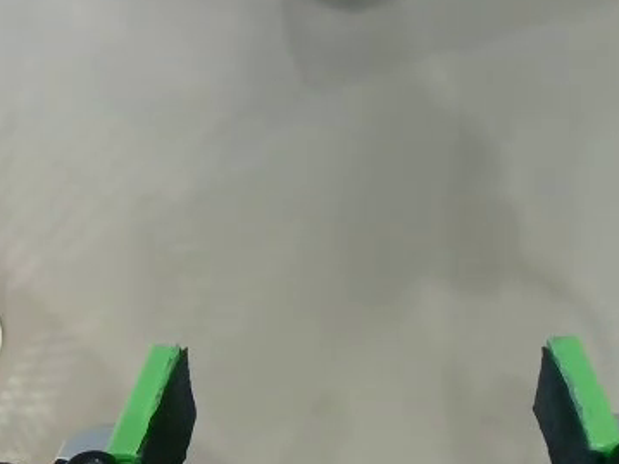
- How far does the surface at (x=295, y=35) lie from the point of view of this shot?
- About 25.5 cm from the camera.
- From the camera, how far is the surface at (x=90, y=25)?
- Somewhere near 28.2 cm.
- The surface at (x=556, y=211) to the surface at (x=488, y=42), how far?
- They're about 7.2 cm apart.
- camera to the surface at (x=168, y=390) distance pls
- Somewhere near 12.4 cm.
